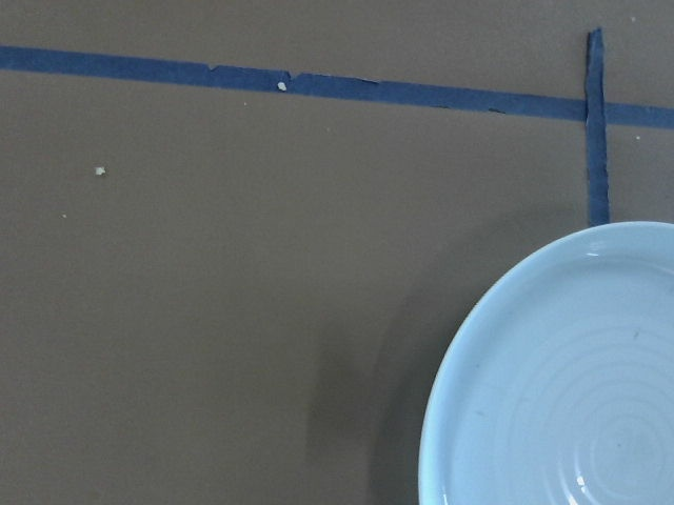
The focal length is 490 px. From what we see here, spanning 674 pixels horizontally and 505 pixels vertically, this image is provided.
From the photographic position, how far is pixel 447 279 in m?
0.189

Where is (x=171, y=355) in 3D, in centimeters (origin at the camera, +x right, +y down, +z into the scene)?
(-5.9, 3.5, 17.4)

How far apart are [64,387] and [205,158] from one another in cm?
9.5

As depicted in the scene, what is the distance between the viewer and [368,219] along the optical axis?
18.8cm

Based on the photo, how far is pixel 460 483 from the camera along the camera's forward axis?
0.177 meters

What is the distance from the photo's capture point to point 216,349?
176 mm

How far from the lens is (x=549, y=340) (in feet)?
0.609

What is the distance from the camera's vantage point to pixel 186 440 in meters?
0.172

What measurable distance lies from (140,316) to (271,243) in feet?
0.174

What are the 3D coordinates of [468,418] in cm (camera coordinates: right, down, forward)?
(4.8, 6.0, 18.0)

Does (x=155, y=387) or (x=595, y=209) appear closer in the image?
(x=155, y=387)

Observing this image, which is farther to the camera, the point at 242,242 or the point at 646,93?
the point at 646,93

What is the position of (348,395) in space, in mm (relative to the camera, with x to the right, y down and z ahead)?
(4, 51, 180)

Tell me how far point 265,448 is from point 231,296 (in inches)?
2.19

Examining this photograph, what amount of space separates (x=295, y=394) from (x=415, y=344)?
48 mm

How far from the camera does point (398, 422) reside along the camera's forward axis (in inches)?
7.11

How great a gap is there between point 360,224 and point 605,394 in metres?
0.113

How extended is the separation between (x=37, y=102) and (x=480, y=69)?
0.171 meters

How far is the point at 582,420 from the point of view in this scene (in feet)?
0.605

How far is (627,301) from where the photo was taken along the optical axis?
0.622 ft

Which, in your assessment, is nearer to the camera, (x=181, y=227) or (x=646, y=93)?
(x=181, y=227)
